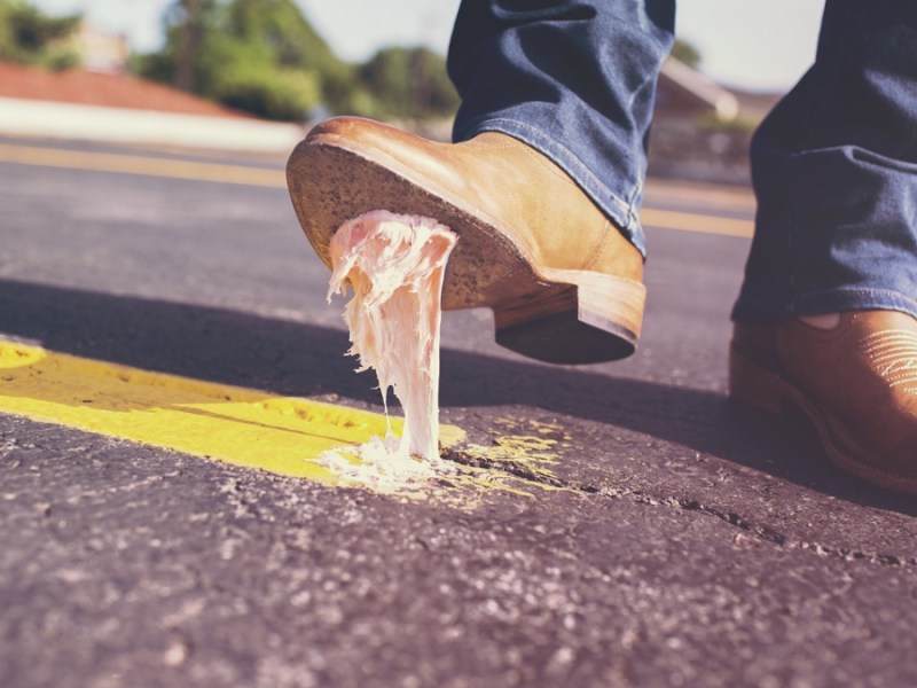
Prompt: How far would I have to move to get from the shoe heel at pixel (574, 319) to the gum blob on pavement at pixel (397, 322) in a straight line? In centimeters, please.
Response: 14 cm.

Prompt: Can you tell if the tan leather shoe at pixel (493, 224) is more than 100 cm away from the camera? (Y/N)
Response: N.

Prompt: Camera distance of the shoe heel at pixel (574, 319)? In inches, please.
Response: 36 in.

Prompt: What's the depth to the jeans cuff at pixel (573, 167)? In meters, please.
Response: 0.93 m.

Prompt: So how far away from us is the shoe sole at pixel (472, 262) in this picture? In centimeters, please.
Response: 85 cm.

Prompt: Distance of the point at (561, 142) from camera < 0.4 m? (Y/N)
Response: N.

